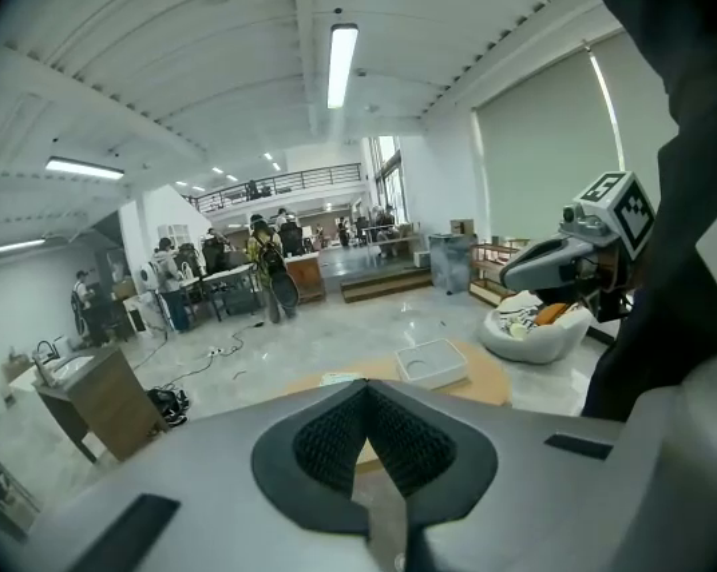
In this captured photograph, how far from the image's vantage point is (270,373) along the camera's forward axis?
1681 mm

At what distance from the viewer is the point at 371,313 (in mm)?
2602

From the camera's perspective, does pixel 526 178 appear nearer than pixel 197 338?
Yes

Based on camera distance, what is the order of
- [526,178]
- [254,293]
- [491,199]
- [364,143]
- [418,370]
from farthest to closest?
[364,143], [254,293], [491,199], [526,178], [418,370]

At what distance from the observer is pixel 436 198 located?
335.2 centimetres

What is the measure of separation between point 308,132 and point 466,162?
2.439m

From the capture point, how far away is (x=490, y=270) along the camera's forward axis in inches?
88.75

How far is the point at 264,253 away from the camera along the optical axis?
2353mm

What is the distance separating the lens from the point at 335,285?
3.778m

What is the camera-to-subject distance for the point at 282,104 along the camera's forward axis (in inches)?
76.35

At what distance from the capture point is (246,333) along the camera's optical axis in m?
2.509

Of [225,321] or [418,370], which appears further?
[225,321]

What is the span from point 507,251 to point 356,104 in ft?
9.265

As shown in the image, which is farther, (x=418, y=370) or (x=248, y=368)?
(x=248, y=368)

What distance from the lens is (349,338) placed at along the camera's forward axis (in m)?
2.087

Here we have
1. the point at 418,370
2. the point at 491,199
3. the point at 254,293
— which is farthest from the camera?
the point at 254,293

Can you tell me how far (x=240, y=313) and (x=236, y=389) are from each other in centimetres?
208.2

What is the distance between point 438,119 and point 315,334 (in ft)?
12.151

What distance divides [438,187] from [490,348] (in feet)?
9.497

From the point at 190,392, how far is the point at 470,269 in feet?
11.674

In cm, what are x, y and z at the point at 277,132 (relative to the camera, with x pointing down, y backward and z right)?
(-241.1, -260.2, -128.4)

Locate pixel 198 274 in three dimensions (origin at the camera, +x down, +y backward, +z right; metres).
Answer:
(-0.211, -3.310, -3.077)

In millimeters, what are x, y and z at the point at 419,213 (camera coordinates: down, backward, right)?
(-1571, -4085, 1305)
